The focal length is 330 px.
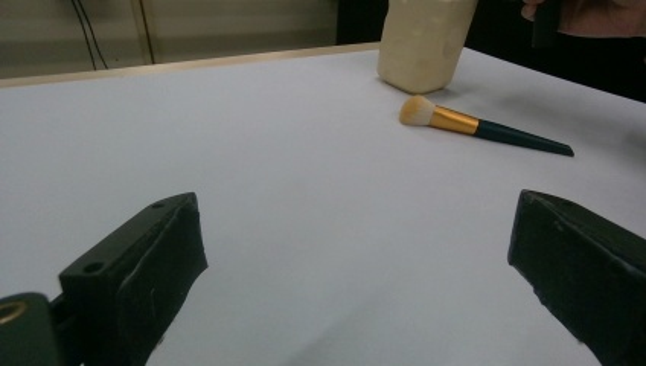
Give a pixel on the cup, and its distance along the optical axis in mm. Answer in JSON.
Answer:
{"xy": [422, 38], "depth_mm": 370}

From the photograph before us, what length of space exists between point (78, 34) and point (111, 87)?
1115 mm

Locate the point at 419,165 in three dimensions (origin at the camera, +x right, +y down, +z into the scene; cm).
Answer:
(8.2, -1.5, 28.3)

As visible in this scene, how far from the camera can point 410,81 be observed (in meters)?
0.401

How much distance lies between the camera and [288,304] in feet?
0.546

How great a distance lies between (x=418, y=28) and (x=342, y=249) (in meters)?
0.288

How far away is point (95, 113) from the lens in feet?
0.974

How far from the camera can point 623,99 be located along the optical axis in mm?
479

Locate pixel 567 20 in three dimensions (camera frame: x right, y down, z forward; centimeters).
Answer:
(26.7, -17.8, 35.9)

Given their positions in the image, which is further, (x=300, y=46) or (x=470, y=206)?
(x=300, y=46)

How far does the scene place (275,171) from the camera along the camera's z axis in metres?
0.255

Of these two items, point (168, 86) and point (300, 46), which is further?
point (300, 46)

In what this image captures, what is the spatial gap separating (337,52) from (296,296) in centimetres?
52.0

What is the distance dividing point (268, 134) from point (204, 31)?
1.357 m

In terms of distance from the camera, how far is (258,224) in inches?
8.19

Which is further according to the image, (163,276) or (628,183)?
(628,183)

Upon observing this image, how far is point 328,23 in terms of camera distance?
1.725m

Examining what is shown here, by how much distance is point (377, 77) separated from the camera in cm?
45.1
